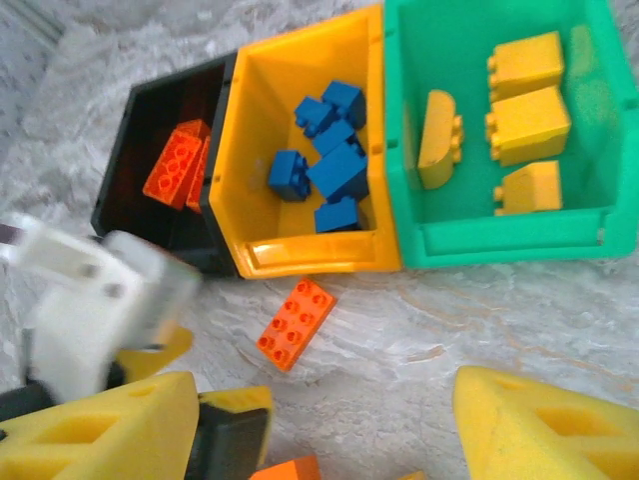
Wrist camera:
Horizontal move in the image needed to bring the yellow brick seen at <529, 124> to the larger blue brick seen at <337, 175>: left.
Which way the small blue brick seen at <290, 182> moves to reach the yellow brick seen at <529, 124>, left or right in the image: right.
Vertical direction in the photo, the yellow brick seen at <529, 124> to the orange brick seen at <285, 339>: down.
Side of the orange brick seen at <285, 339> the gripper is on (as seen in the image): right
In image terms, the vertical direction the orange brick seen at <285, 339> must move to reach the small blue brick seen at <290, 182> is up.
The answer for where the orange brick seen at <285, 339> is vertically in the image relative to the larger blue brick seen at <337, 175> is down.
